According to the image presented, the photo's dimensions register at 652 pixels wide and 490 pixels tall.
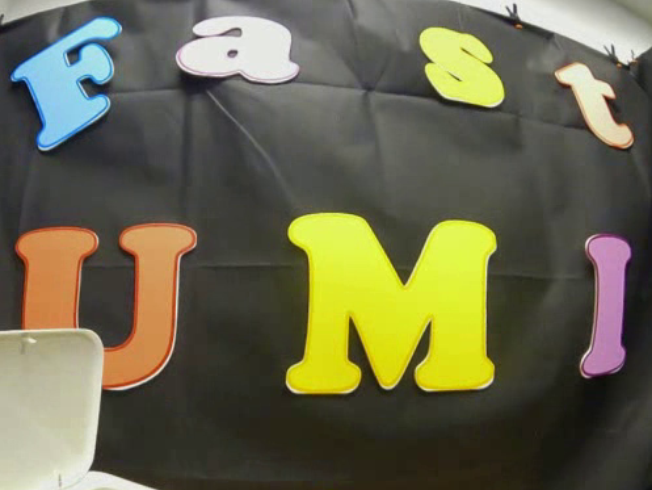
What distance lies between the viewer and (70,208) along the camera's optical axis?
593 mm

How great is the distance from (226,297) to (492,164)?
0.55 m

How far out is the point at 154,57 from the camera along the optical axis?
70.7 cm

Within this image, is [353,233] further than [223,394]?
Yes

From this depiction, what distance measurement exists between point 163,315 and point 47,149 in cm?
42.1

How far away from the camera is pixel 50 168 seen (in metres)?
0.61

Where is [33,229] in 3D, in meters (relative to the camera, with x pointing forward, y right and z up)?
(0.573, -0.471, 0.053)

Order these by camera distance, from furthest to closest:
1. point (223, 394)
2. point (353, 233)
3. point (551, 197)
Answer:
point (551, 197)
point (353, 233)
point (223, 394)

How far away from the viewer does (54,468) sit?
0.27m

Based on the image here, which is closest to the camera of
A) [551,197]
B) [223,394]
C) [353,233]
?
[223,394]

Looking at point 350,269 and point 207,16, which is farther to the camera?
point 207,16

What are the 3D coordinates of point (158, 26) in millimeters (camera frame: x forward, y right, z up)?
(735, -297, 547)

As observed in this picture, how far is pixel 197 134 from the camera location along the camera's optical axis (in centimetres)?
66.2

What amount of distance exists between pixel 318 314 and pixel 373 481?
312mm

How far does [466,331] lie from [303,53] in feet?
2.06

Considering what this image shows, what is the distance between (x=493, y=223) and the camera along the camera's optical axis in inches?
27.05

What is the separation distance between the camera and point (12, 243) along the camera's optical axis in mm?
556

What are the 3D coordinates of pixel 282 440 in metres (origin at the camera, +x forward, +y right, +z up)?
(0.546, -0.052, -0.319)

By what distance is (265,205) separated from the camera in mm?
634

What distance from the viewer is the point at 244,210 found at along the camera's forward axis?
62.7cm

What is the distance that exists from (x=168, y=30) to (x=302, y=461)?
3.085 ft

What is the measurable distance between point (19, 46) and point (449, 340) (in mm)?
1109
